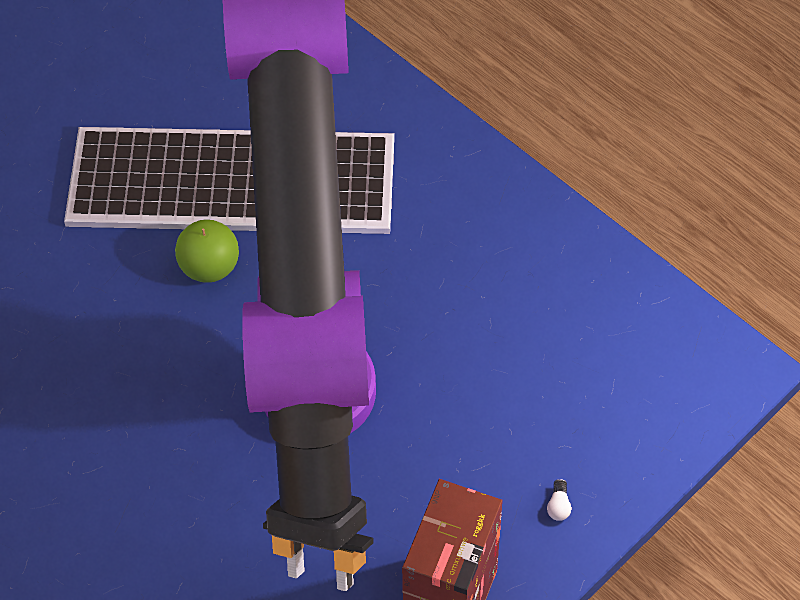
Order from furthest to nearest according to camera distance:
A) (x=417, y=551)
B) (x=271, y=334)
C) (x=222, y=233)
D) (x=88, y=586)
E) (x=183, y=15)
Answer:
(x=183, y=15) → (x=222, y=233) → (x=88, y=586) → (x=417, y=551) → (x=271, y=334)

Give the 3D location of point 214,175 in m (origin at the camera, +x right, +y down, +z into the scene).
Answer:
(-0.206, -0.139, 2.126)

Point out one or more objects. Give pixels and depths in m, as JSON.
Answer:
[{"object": "bulb", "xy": [559, 501], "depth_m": 1.898}]

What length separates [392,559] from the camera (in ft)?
6.211

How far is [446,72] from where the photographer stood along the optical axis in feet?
10.370

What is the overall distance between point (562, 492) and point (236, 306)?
0.411m

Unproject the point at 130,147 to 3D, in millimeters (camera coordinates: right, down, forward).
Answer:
(-302, -171, 2144)

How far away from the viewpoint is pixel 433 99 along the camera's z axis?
219.7 centimetres

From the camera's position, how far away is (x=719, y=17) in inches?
126.64

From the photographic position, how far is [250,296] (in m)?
2.058

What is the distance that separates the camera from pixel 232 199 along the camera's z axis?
2.105m

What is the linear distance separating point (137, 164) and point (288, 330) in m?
0.647

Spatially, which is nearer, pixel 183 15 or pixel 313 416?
pixel 313 416

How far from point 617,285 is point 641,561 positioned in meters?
0.747

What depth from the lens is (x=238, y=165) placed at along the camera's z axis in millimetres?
2129

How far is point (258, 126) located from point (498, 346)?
0.539 meters

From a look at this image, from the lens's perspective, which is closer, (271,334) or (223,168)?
(271,334)

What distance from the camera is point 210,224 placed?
6.679 ft
